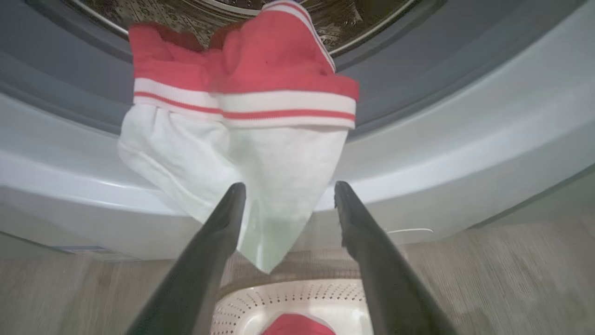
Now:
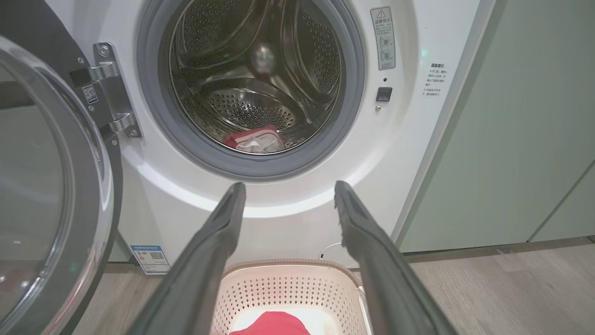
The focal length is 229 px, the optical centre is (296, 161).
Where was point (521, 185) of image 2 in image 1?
out of view
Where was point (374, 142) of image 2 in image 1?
out of view
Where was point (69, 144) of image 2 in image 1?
out of view
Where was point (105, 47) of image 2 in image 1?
out of view
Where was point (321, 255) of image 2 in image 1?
hidden
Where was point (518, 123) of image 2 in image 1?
out of view
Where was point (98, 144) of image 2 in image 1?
out of view
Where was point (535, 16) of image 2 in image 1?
out of view
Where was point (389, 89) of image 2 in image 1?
out of view
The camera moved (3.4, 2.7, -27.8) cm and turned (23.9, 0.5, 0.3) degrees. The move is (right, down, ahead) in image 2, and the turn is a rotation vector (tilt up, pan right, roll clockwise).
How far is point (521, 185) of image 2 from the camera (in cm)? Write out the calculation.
Match in image 1: out of view, so can't triangulate
Estimated depth ≈ 48.9 cm
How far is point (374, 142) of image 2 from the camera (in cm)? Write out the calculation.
Match in image 1: out of view, so can't triangulate
Estimated depth ≈ 40.9 cm
